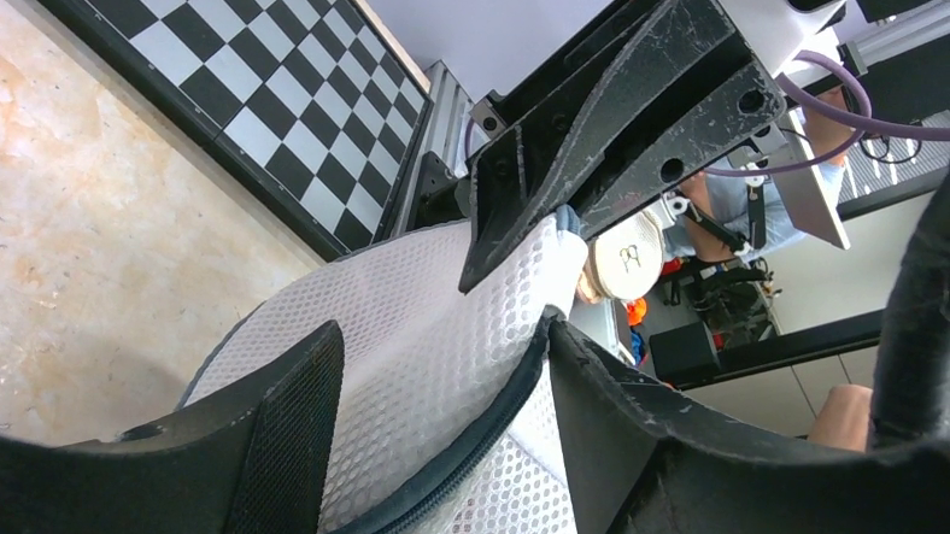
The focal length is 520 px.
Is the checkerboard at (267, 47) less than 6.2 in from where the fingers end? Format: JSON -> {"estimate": false}
